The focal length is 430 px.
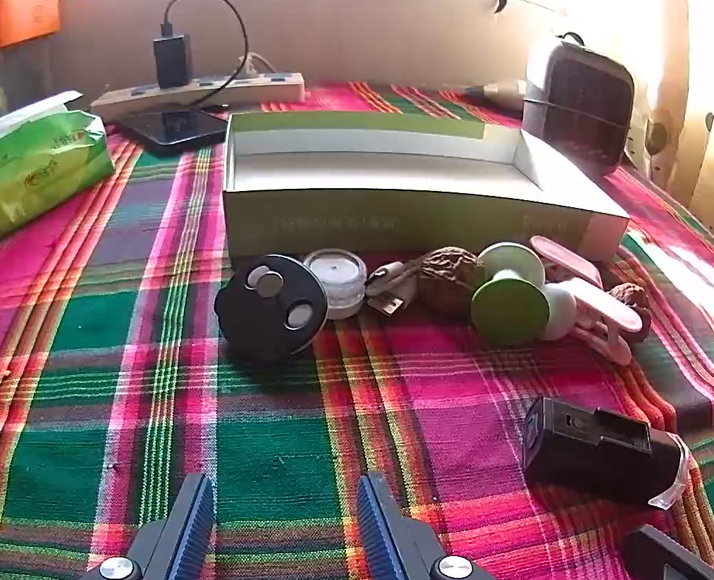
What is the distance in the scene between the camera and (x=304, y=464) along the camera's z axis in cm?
12.6

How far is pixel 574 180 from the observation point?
28.8cm

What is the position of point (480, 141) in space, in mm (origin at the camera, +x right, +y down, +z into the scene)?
(107, -129, 347)

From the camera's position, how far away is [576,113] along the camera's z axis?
36.6 cm

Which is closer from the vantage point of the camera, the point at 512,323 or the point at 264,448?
the point at 264,448

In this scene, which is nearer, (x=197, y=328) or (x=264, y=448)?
(x=264, y=448)

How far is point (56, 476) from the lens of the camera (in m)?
0.11

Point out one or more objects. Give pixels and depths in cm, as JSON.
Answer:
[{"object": "plaid tablecloth", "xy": [75, 390], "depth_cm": 13.6}]

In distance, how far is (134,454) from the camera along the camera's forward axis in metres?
0.12

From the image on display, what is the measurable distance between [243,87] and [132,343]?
39.3 centimetres

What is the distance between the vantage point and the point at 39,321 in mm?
163

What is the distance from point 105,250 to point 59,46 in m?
0.53

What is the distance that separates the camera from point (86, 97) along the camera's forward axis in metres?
0.53

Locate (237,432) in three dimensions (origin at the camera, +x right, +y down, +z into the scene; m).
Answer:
(-0.038, 0.046, 0.132)

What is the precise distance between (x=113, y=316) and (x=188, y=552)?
0.420 ft

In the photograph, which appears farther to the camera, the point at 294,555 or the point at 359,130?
the point at 359,130

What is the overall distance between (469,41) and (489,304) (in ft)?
2.07

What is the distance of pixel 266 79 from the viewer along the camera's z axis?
475mm
